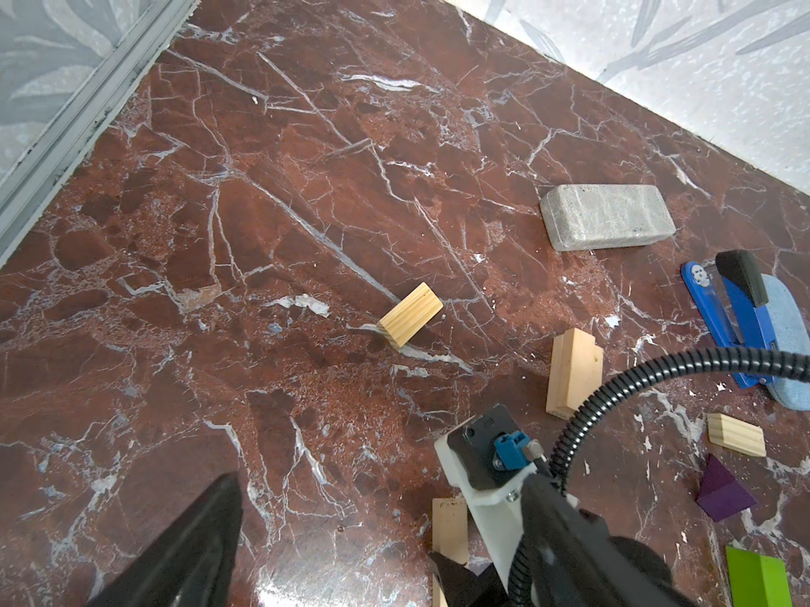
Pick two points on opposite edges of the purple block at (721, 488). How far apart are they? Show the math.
Actual size ≈ 4.3 cm
Edges: (700, 507), (734, 477)
Size in the image = sqrt((734 - 700)^2 + (507 - 477)^2) = 45 px
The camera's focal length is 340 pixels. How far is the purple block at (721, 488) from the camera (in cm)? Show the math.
Distance = focal length * actual size / size in the image = 340 * 4.3 / 45 = 32.5 cm
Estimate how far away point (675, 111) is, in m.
0.561
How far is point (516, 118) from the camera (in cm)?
45.1
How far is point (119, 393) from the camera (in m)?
0.250
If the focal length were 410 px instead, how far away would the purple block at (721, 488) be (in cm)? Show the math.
Distance = focal length * actual size / size in the image = 410 * 4.3 / 45 = 39.2 cm
